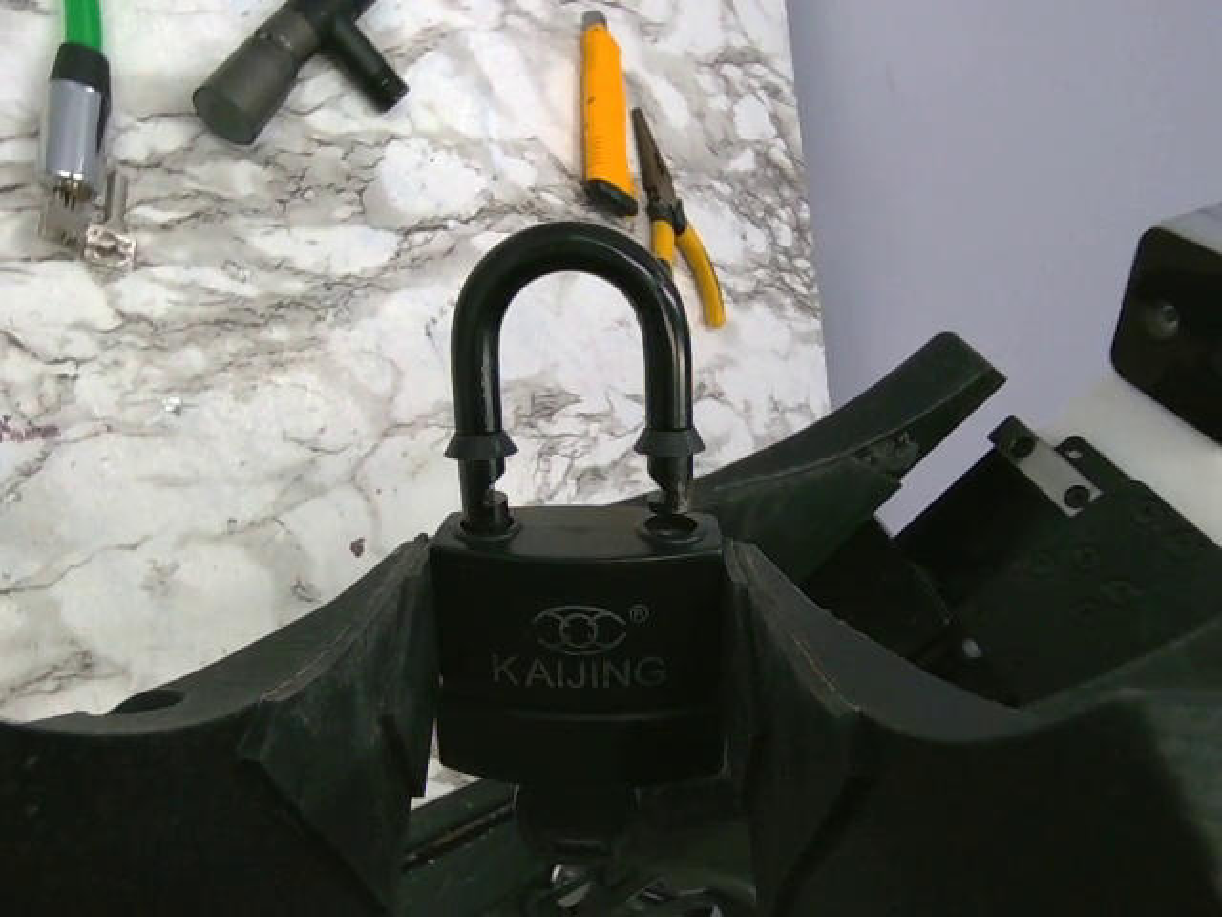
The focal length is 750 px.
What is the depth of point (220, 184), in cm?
34.0
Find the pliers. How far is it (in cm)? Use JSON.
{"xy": [673, 230], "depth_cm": 52.7}
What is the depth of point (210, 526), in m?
0.331
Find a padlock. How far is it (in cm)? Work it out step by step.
Pixel: (579, 612)
Edge pixels: (576, 224), (576, 784)
Size in pixels = 784 - 224 = 560 px
True size ≈ 9.6 cm
Distance from the camera = focal length · true size / size in pixels = 750 · 9.6 / 560 = 12.9 cm
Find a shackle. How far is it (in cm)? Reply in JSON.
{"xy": [545, 249], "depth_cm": 12.4}
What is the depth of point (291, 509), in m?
0.355
